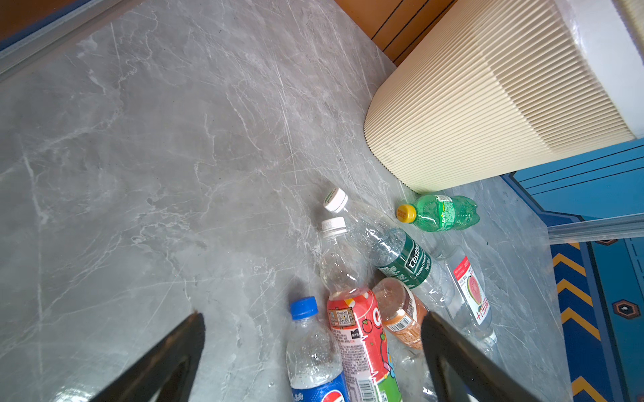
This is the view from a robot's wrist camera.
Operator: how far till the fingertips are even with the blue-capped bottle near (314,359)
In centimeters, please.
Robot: approx. 7.2 cm
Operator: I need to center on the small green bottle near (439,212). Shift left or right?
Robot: right
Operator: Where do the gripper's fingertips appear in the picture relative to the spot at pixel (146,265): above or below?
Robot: below
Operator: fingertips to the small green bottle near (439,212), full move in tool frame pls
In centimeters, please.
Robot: right 21.8 cm, down 10.7 cm, forward 26.9 cm
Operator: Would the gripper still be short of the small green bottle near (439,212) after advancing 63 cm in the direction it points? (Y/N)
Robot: N
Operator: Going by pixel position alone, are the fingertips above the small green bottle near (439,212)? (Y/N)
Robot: N
